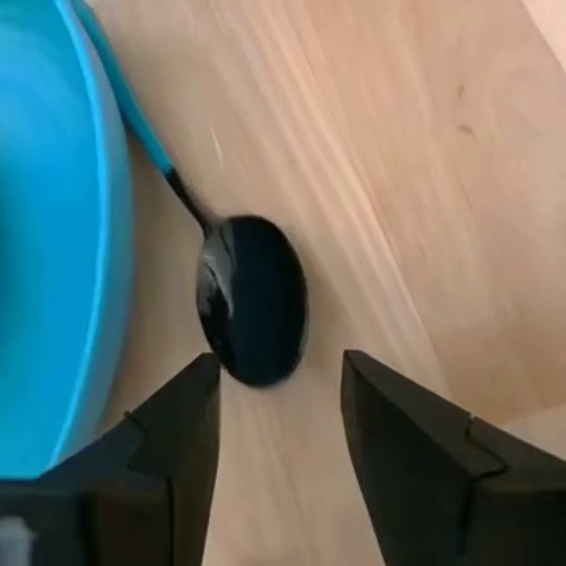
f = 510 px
Input: Give the along-axis distance from the fingertip plane to the spoon at [250, 275].
A: 3.7 cm
B: 2.0 cm
Output: B: 2.0 cm
Input: How far apart sideways are the gripper tips and the spoon at [250, 275], and in what direction?
Output: 0.5 cm left.
Input: Tell me whether the spoon at [250, 275] is above or below the gripper axis in the wrist view, and how far.
Output: 1.5 cm up.
